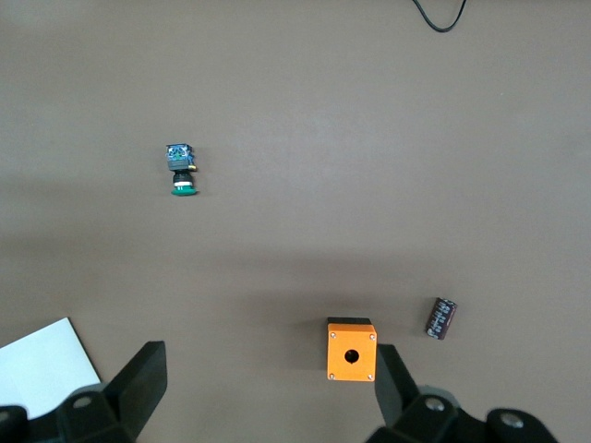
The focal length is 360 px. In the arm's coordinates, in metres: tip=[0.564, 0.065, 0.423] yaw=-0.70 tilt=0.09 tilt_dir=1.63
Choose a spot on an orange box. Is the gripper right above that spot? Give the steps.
Orange box: at (352, 337)
Spot straight below the gripper: (304, 245)
Error right in the picture ≈ 0.073 m
Error up in the picture ≈ -0.133 m
Picture right, in the arm's axes = (cos(yaw), sin(yaw)) = (cos(-0.70), sin(-0.70)) = (0.765, -0.644)
Picture up, in the arm's axes = (-sin(yaw), cos(yaw)) = (0.644, 0.765)
Move = error right × picture right + error up × picture up = 0.073 × (0.765, -0.644) + (-0.133) × (0.644, 0.765) = (-0.030, -0.149) m
Goal = tip + move = (0.564, 0.065) + (-0.030, -0.149) = (0.534, -0.084) m
Distance to move = √((-0.030)² + (-0.149)²) = 0.152 m
Lined up (within 0.02 m)? 0.152 ≥ 0.02, so no
